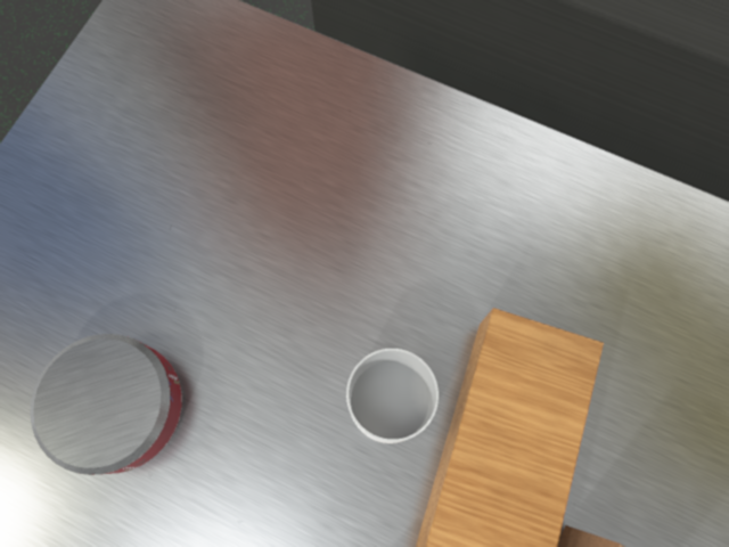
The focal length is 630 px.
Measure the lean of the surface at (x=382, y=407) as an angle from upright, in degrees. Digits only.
90
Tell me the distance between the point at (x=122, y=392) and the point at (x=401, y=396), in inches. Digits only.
6.8
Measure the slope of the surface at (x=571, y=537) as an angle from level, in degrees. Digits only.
90
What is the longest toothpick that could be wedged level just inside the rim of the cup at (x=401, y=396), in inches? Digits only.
2.0
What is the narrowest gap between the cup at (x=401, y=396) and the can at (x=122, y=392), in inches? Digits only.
4.3
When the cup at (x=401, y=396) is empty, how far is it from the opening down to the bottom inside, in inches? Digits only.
1.8
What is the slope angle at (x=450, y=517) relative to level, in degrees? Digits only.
0
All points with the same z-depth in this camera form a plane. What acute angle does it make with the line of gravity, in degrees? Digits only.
74
